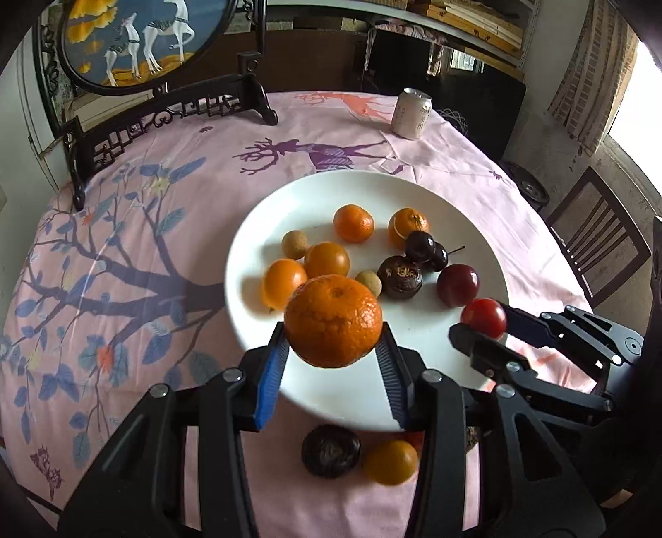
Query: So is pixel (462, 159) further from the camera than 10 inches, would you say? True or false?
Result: True
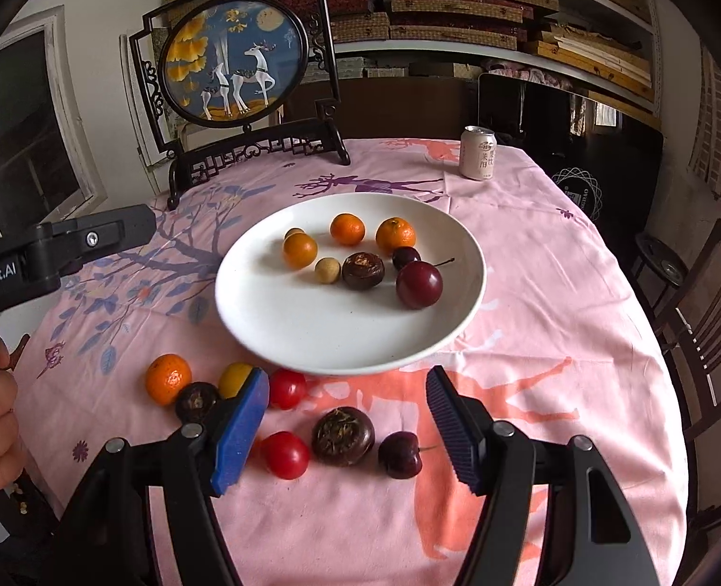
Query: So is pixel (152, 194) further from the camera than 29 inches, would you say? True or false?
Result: True
